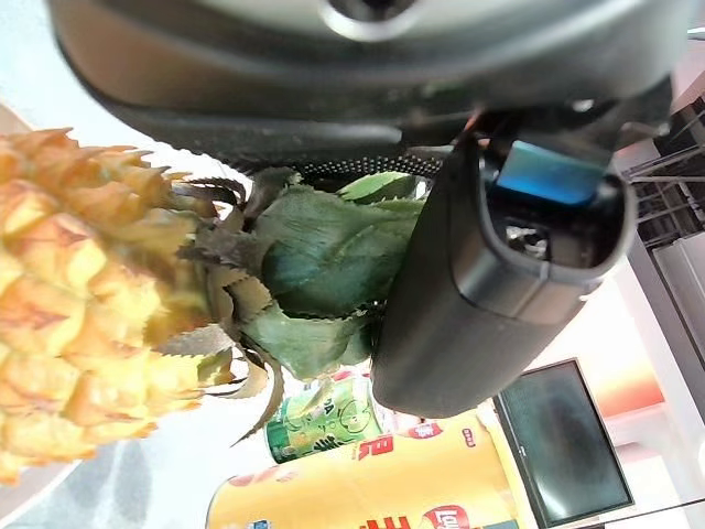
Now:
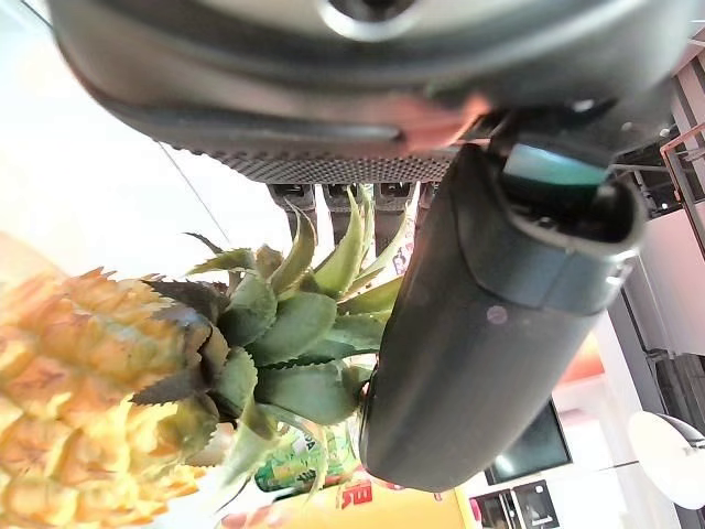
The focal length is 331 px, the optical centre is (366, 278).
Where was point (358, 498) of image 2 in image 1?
[377, 448]
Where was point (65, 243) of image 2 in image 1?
hidden
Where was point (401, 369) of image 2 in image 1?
on the gripper
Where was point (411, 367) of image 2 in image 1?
on the gripper
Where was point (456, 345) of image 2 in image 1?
on the gripper
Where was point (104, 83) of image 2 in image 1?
on the gripper
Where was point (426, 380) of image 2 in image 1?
on the gripper
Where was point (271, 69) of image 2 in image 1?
on the gripper
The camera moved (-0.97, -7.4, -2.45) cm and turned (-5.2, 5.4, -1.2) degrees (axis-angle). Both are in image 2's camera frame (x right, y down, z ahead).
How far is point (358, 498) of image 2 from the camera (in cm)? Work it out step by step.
Same point in image 1: (377, 448)
Lens distortion: small
With the camera's turn undone = (377, 448) rotated by (5.2, -5.4, 1.2) degrees = (343, 412)
Disparity in y = 412 - 498 = -86 px
Pixels from centre = 412 - 278 = 134 px
Depth = (focal length · move down - pixels from centre · move ahead) / disparity = (331 · (-7.4) - 134 · (-2.45)) / (-86) = (-2449.4 - (-328.3)) / (-86) = -2121.1 / (-86) = 24.7 cm
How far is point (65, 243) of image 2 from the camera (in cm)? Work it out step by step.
Same point in image 1: hidden, so can't triangulate
Depth by eye ≈ 22.3 cm
